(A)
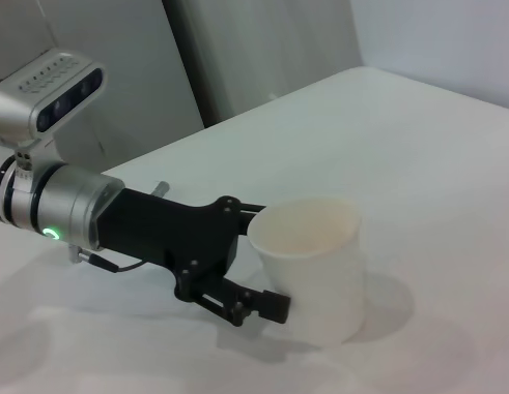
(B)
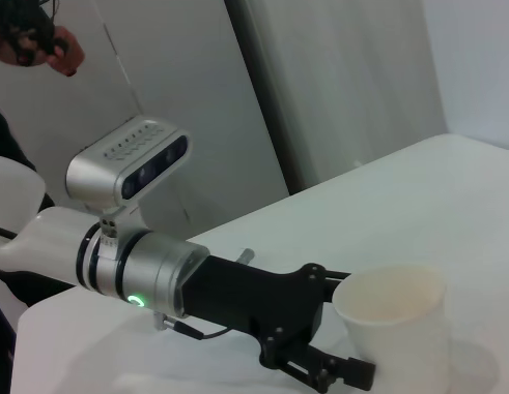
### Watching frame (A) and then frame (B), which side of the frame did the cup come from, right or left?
left

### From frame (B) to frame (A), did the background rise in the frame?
yes

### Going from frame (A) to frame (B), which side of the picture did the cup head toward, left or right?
right

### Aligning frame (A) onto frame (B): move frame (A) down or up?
down

